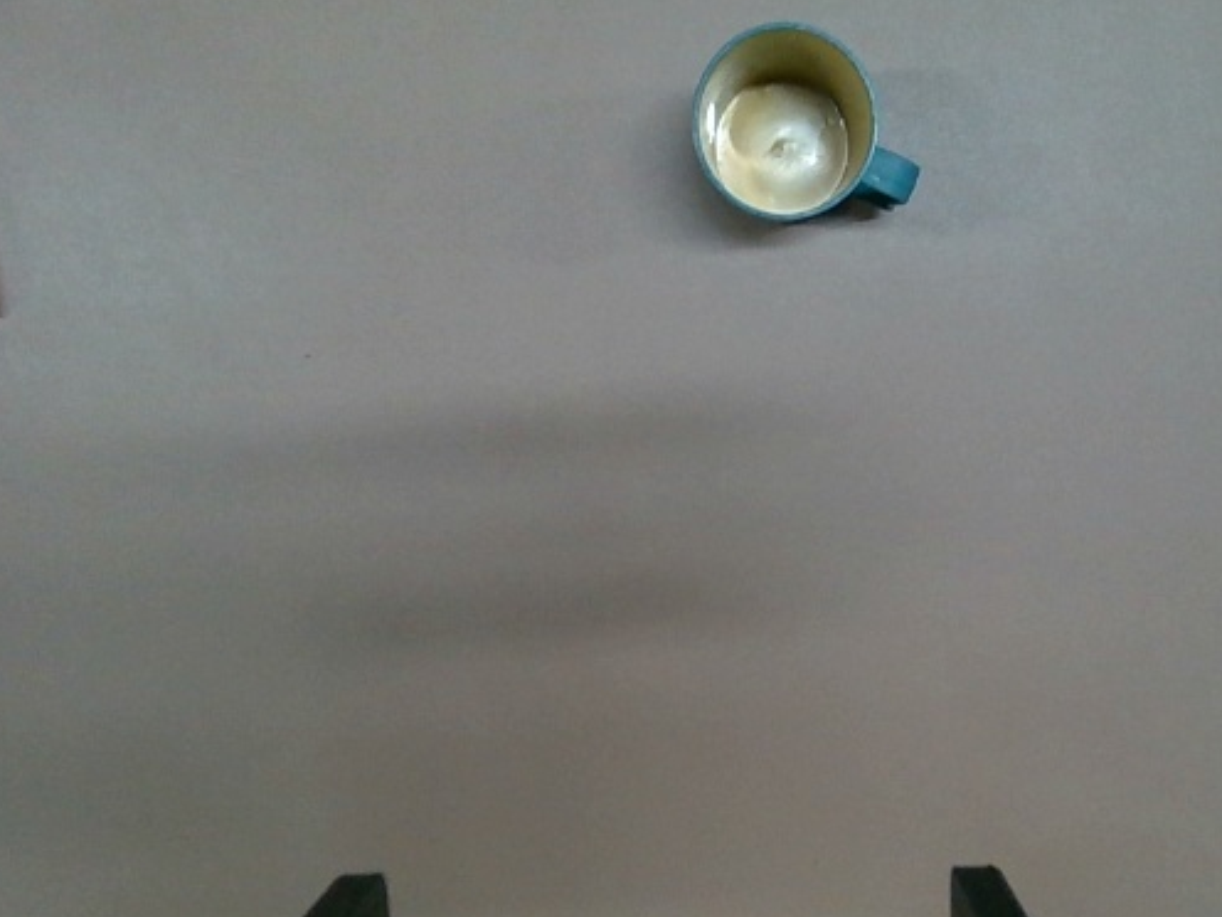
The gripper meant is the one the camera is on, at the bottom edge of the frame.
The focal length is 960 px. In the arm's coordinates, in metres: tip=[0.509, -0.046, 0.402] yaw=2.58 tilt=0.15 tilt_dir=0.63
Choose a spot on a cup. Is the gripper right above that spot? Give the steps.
Cup: pixel (789, 149)
Going straight down, the gripper lands at: (751, 462)
Offset right in the image ≈ 0.022 m
Offset up in the image ≈ 0.171 m
Image right, in the arm's axes = (cos(yaw), sin(yaw)) = (cos(2.58), sin(2.58)) = (-0.846, 0.533)
Image up, in the arm's axes = (-sin(yaw), cos(yaw)) = (-0.533, -0.846)
Move = offset right × image right + offset up × image up = 0.022 × (-0.846, 0.533) + 0.171 × (-0.533, -0.846) = (-0.110, -0.133) m
New position = tip + move = (0.509, -0.046) + (-0.110, -0.133) = (0.399, -0.179) m
Length of the move = √((-0.110)² + (-0.133)²) = 0.173 m
Lined up (within 0.02 m)? 0.173 ≥ 0.02, so no
